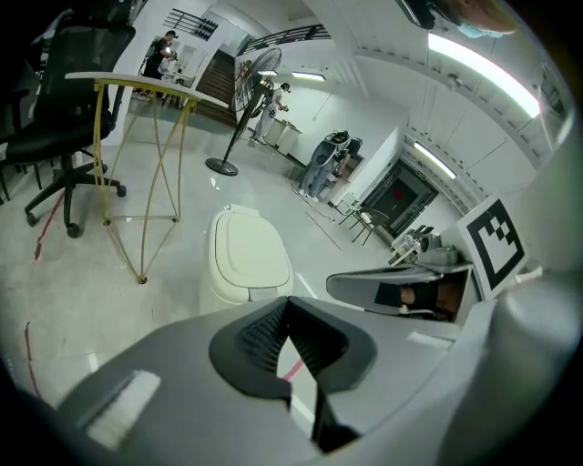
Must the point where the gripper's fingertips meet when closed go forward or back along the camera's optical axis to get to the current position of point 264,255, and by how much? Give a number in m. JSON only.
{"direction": "forward", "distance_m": 0.227}

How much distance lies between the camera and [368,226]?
210.9cm

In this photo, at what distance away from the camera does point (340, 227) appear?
7.714 feet

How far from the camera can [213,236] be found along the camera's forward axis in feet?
0.942

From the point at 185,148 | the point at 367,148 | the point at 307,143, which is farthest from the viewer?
the point at 307,143

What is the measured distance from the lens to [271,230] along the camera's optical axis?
17.06 inches

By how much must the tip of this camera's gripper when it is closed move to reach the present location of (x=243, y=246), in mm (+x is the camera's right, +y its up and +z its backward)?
(-115, 16, -208)

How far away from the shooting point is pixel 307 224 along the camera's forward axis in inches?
65.01

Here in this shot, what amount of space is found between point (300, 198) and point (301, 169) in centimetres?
110.5

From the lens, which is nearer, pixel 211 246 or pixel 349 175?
pixel 211 246

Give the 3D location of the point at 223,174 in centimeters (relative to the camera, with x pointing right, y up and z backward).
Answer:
(-72.2, 63.2, -139.0)

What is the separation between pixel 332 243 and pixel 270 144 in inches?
137.49

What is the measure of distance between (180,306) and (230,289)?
41.8cm

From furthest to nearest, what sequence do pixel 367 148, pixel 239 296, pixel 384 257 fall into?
pixel 384 257 > pixel 367 148 > pixel 239 296

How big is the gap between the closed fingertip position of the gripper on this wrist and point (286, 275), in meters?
0.230

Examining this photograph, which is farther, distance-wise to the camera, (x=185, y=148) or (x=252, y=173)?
(x=252, y=173)

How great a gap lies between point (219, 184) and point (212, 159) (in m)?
0.543

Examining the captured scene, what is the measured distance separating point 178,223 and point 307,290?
91.6 centimetres

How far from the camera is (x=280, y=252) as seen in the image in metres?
0.378

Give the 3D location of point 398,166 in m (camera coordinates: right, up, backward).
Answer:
(4.020, 2.363, -3.946)

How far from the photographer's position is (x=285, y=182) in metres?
2.485

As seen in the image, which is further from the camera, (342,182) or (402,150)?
(402,150)

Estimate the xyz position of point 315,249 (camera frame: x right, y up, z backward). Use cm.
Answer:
(27.0, -19.0, -133.3)

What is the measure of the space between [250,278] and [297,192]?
2289 mm

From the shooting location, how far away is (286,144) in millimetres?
3257

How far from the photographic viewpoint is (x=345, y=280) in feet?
0.412

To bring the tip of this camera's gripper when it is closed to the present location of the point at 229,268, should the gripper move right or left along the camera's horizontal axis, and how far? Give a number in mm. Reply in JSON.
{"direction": "left", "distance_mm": 125}
